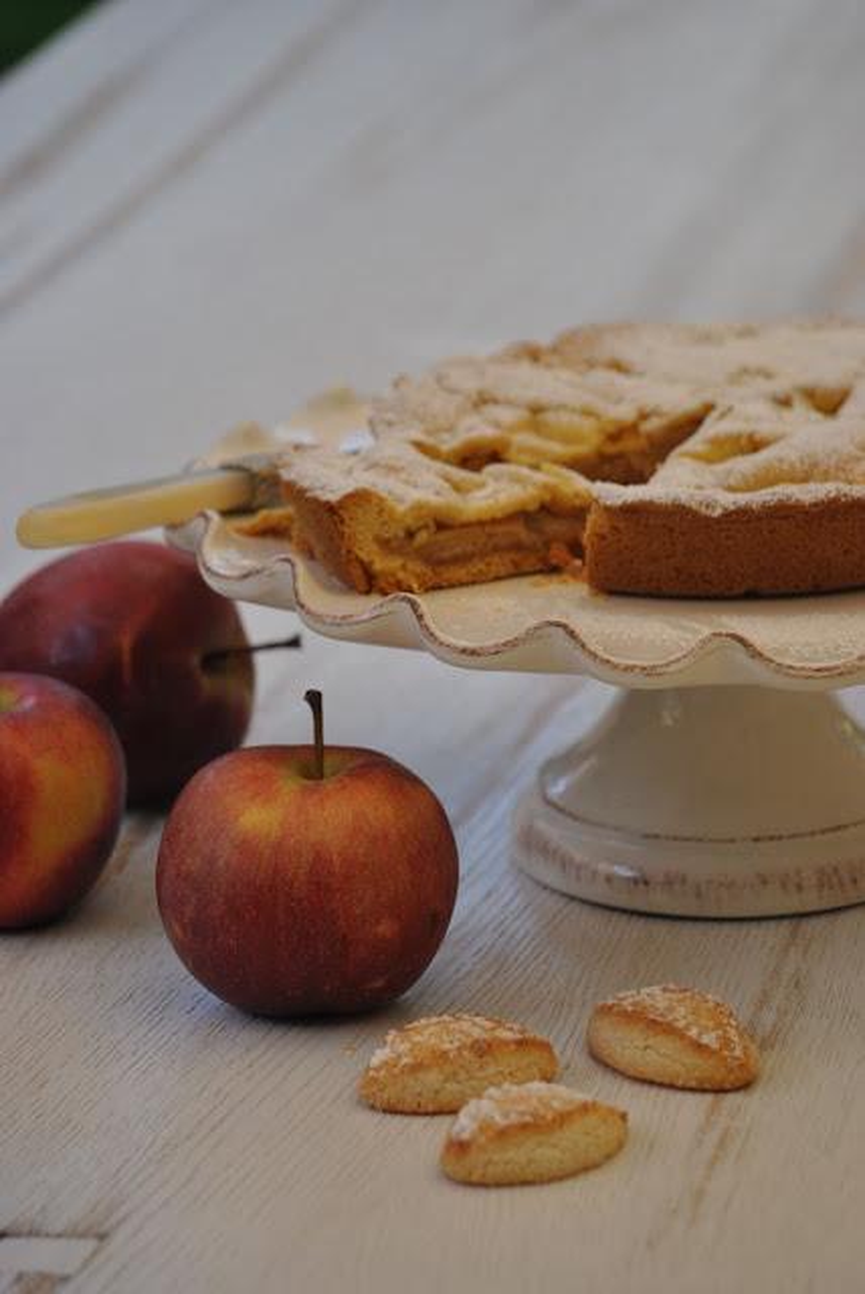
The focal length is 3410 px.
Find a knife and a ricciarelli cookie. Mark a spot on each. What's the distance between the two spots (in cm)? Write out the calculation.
Knife: pixel (199, 482), depth: about 101.1 cm
Ricciarelli cookie: pixel (451, 1062), depth: about 83.9 cm
Difference across the image: about 16.8 cm
Depth difference = 101.1 - 83.9 = 17.2 cm
Straight-line distance = sqrt(difference across the image^2 + depth difference^2) = sqrt(16.8^2 + 17.2^2) = 24.0 cm
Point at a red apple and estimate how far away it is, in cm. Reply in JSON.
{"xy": [306, 880], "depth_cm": 86.9}
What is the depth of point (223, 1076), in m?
0.862
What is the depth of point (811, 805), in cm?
97.4
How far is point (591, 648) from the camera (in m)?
0.869
